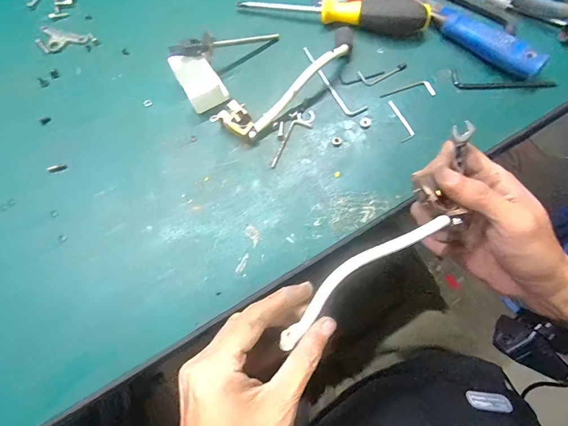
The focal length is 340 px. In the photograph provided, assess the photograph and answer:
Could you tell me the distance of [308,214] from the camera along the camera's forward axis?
1.019 feet

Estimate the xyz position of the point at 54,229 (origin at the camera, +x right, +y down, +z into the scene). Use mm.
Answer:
(-207, 15, 317)

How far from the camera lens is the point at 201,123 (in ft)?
1.13

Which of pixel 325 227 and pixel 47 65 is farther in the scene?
pixel 47 65

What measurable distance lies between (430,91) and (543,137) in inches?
41.58

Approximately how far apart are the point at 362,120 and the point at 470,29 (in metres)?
0.15

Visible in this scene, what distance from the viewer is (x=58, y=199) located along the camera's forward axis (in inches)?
12.83

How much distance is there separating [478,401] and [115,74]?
539mm

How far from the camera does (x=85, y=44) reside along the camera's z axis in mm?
382

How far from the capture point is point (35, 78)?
368mm

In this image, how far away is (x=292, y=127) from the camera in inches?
13.32

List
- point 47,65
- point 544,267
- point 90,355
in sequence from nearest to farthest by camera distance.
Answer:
point 544,267 < point 90,355 < point 47,65

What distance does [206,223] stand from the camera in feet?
1.02

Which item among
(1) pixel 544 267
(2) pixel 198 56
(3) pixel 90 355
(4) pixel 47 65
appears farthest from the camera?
(4) pixel 47 65

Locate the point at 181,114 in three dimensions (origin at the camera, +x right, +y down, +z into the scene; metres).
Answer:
(-0.103, -0.100, 0.349)

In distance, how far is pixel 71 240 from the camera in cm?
31.5

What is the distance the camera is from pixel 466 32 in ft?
1.14

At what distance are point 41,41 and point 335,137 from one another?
0.34 metres

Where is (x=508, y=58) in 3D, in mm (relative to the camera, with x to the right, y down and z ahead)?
(225, -155, 335)

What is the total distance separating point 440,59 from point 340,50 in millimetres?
109

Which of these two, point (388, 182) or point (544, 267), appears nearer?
point (544, 267)

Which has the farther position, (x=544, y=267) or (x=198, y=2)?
(x=198, y=2)

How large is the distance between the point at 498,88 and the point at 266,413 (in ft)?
1.22
